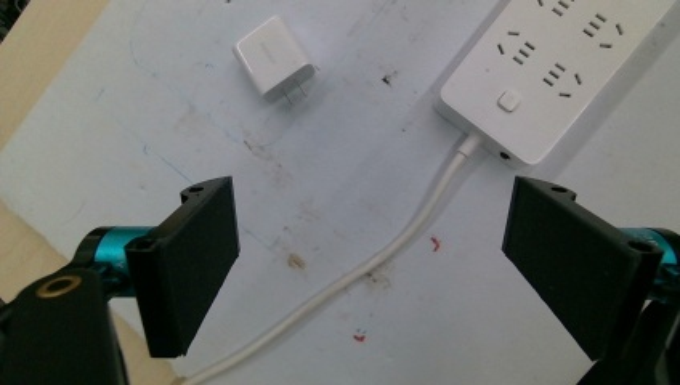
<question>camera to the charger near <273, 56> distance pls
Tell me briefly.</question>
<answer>The charger near <273, 56> sits 264 mm from the camera.</answer>
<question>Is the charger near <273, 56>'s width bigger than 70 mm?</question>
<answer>no</answer>
